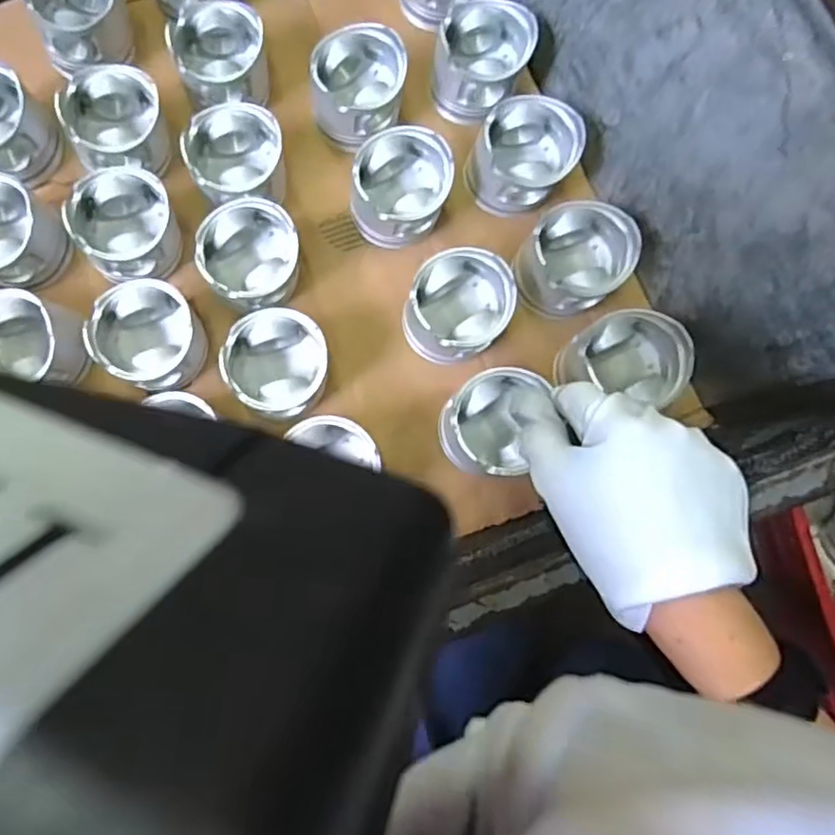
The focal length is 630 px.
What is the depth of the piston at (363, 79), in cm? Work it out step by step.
Edges: (354, 23), (354, 149)
Real size ≈ 12.8 cm
Size in pixels = 149 − 23 = 126 px
Depth = focal length × real size / size in pixels = 630 × 12.8 / 126 = 64.0 cm
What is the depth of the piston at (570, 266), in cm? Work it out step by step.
Edges: (515, 259), (639, 259)
Real size ≈ 11.8 cm
Size in pixels = 639 − 515 = 124 px
Depth = focal length × real size / size in pixels = 630 × 11.8 / 124 = 60.0 cm
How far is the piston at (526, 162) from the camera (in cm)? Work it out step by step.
Edges: (470, 154), (583, 154)
Real size ≈ 11.1 cm
Size in pixels = 583 − 470 = 113 px
Depth = focal length × real size / size in pixels = 630 × 11.1 / 113 = 61.9 cm
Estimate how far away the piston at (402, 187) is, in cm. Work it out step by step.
Edges: (400, 125), (400, 247)
Real size ≈ 12.0 cm
Size in pixels = 247 − 125 = 122 px
Depth = focal length × real size / size in pixels = 630 × 12.0 / 122 = 62.0 cm
